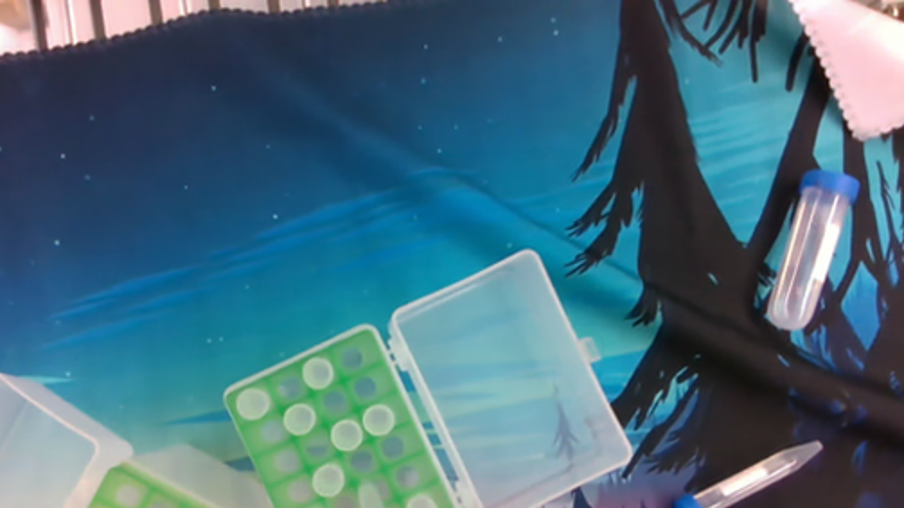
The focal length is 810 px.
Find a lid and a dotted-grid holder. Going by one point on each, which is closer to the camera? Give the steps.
Lid: pixel (484, 343), depth ≈ 54.8 cm
Dotted-grid holder: pixel (333, 437), depth ≈ 40.7 cm
Compare the depths: 40.7 < 54.8
Closer to the camera: dotted-grid holder
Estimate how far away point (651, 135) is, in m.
0.55
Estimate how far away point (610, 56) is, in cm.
55.3
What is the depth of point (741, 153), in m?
0.55
